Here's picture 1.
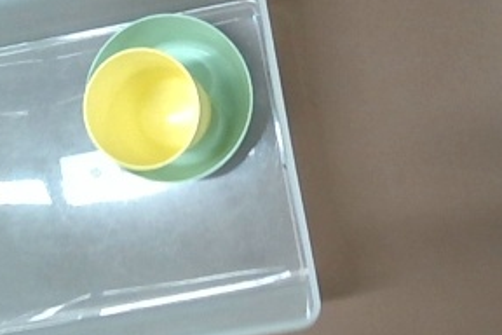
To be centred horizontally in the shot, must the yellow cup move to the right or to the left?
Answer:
Right
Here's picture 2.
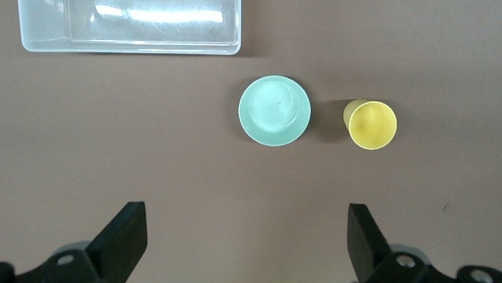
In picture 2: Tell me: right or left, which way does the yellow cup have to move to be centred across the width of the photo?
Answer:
Left
